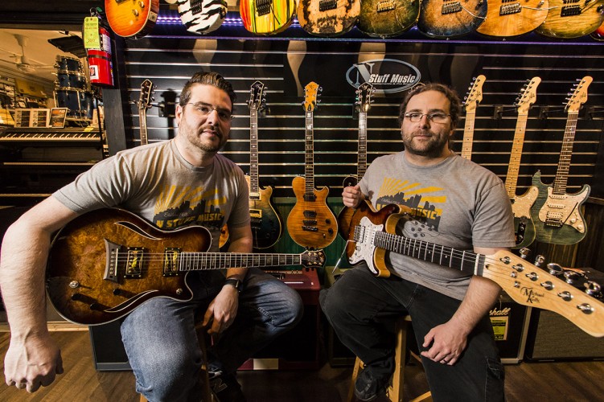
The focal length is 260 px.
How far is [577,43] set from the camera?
2486mm

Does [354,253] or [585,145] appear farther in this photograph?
[585,145]

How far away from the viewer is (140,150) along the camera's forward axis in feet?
4.70

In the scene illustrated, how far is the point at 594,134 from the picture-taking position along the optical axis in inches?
103

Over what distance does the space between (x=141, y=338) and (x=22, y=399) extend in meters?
1.41

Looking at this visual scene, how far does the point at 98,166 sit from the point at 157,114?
1.45 m

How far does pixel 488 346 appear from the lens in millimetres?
1224

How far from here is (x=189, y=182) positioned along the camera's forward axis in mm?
1496

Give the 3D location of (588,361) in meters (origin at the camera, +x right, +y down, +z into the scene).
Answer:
(2.29, 1.29, 2.11)

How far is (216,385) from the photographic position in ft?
5.15

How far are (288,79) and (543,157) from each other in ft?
8.64

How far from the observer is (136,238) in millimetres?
1308

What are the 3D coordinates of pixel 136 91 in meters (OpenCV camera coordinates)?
(-1.56, -1.03, 2.48)

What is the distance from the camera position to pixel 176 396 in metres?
1.14

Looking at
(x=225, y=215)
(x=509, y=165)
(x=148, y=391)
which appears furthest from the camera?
(x=509, y=165)

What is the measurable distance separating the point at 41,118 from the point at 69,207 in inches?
191

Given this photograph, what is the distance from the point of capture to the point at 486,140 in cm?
261

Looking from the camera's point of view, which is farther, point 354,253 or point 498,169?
point 498,169

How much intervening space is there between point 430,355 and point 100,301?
157 centimetres

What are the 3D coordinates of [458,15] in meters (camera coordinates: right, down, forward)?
(1.18, -1.41, 2.00)

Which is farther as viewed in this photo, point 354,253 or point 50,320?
point 50,320

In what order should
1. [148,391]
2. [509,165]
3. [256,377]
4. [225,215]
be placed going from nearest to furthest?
[148,391], [225,215], [256,377], [509,165]

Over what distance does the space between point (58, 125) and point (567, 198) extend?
6.72 meters
